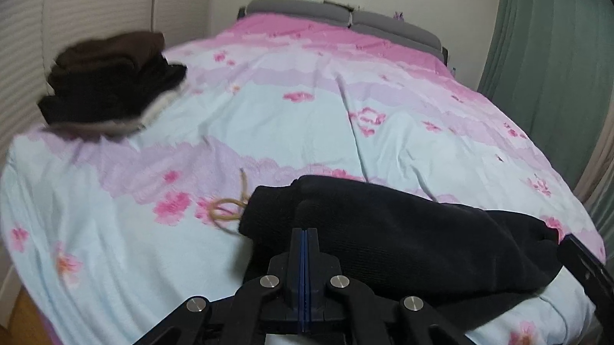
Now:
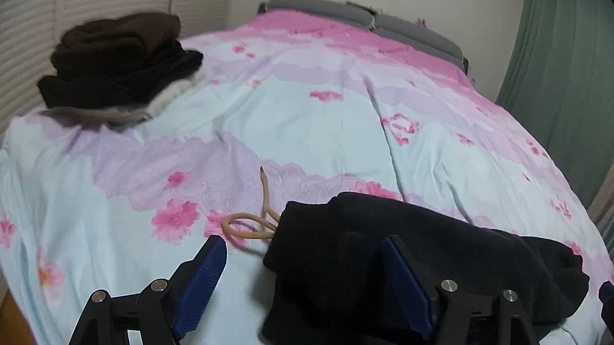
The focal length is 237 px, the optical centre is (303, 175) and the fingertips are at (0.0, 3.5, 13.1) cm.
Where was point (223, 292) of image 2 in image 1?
[212, 259]
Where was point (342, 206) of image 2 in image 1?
[302, 186]
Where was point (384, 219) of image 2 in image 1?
[342, 194]
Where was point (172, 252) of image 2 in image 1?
[172, 231]
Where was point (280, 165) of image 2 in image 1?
[257, 160]
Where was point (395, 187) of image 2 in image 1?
[359, 172]
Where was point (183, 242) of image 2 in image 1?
[179, 223]
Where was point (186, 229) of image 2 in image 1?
[181, 213]
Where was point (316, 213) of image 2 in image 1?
[281, 193]
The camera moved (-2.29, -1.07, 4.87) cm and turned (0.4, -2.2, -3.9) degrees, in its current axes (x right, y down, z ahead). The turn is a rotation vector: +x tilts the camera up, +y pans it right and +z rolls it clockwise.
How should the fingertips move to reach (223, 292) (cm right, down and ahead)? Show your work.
In image 1: (212, 259)
Lens distortion: too large to triangulate
Depth by eye ≈ 14.0 cm
Right of the camera ≈ -5.4 cm
Down from the camera ≈ 8.0 cm
From the fingertips = (right, down, depth) - fingertips = (-5.4, 8.0, 14.0) - (0.0, 3.5, 13.1) = (-5.4, 4.5, 0.9) cm
Is that point where the fingertips would close? no
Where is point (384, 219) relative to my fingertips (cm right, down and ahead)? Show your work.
In image 1: (342, 194)
Lens distortion: too large to triangulate
Depth by eye ≈ 13.9 cm
Right of the camera ≈ 5.0 cm
Down from the camera ≈ 2.7 cm
From the fingertips = (right, down, depth) - fingertips = (5.0, 2.7, 13.9) - (0.0, 3.5, 13.1) = (5.0, -0.8, 0.8) cm
Is that point where the fingertips would close? no
